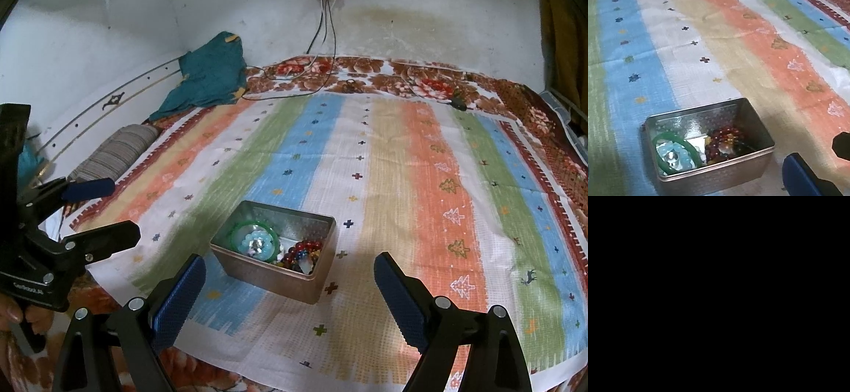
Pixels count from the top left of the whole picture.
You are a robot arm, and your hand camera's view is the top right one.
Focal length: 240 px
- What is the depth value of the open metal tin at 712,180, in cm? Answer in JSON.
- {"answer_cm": 26.2}
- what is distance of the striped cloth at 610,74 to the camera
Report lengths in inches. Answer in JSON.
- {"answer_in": 17.7}
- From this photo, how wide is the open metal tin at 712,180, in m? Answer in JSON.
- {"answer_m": 0.114}
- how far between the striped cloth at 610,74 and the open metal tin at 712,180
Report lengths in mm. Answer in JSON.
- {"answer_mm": 289}
